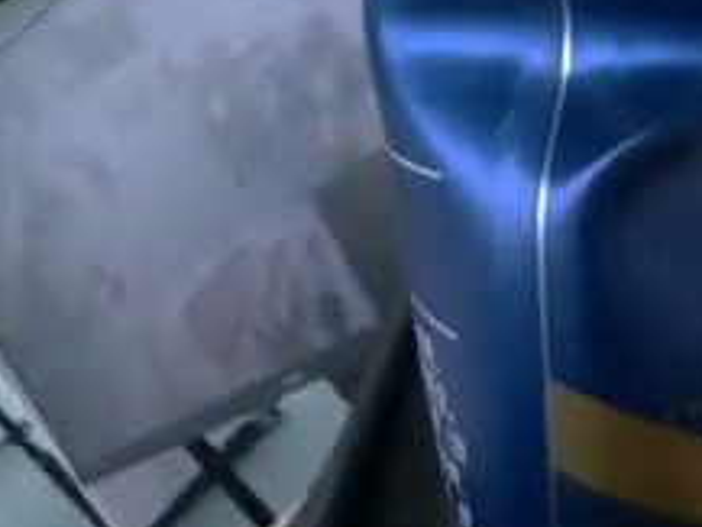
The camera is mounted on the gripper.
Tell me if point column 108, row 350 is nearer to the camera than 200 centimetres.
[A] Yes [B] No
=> A
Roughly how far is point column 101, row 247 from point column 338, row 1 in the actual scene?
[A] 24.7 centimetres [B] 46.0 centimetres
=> A
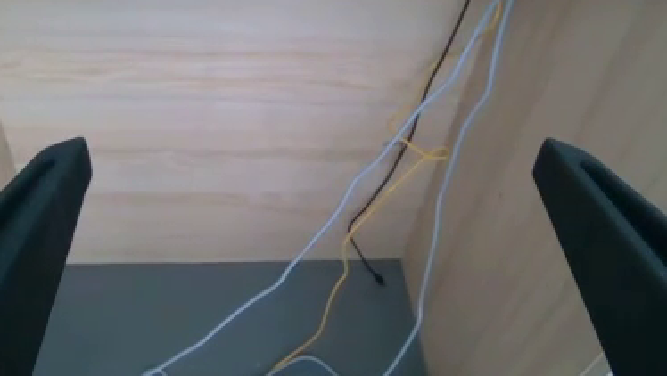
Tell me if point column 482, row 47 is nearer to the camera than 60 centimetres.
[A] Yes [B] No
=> B
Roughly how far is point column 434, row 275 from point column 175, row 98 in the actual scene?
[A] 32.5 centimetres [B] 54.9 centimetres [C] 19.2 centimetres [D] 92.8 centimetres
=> B
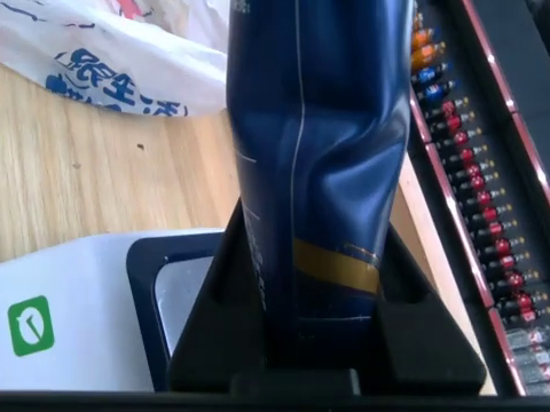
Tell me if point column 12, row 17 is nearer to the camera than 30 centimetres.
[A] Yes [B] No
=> A
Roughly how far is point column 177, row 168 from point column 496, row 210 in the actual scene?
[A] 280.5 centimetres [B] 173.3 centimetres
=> B
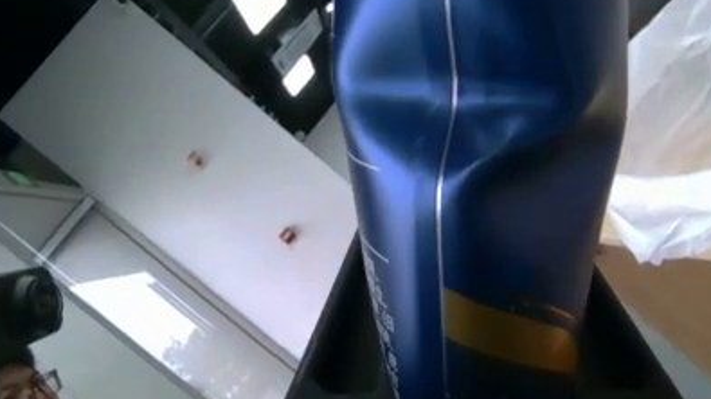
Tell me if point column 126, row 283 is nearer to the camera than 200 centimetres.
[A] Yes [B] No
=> B
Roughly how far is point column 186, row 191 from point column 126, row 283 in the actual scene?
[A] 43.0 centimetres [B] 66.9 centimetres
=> B
